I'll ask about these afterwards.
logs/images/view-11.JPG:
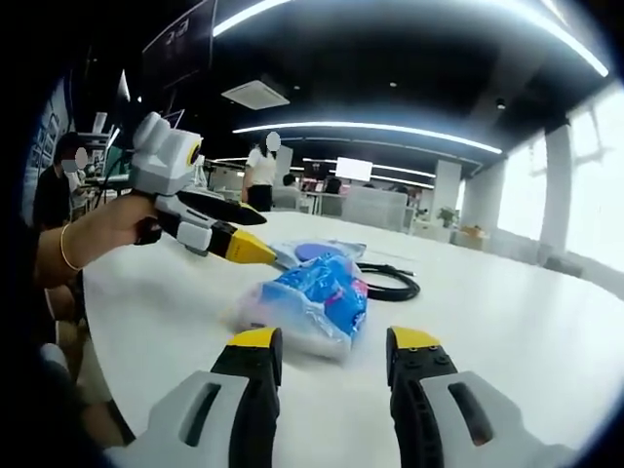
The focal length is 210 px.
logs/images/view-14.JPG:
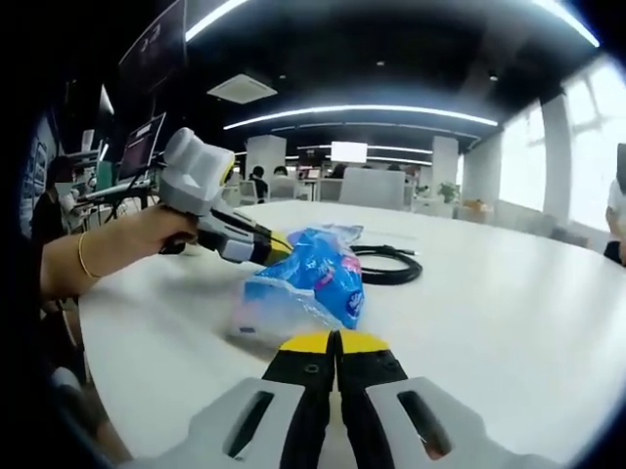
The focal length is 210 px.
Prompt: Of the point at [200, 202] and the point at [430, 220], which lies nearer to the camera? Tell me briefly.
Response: I'd say the point at [200, 202].

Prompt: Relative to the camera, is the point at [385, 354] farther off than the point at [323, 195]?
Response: No

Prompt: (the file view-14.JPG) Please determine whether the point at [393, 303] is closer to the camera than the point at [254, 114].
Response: Yes

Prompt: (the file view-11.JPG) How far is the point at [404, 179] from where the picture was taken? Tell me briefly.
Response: Estimated at 5125 mm.

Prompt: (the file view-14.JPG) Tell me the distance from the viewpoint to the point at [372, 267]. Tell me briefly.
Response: Maybe 307 mm.

